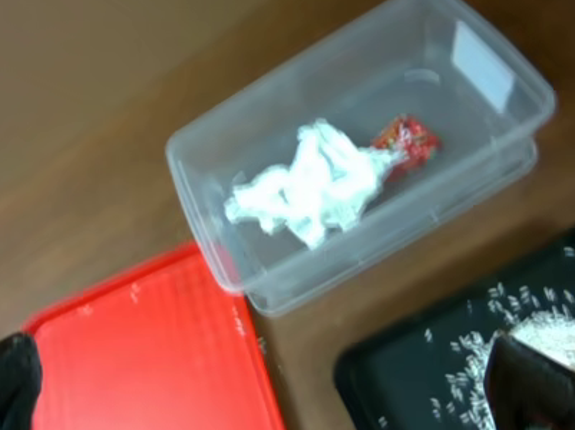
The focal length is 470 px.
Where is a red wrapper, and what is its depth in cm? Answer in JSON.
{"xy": [405, 136], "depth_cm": 48.5}
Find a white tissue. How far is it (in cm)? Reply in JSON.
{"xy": [310, 197], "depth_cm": 47.0}
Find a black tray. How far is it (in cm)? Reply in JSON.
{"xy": [392, 367], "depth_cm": 41.9}
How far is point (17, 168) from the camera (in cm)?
66.8
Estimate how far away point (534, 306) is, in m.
0.400
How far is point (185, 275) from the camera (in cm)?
53.0
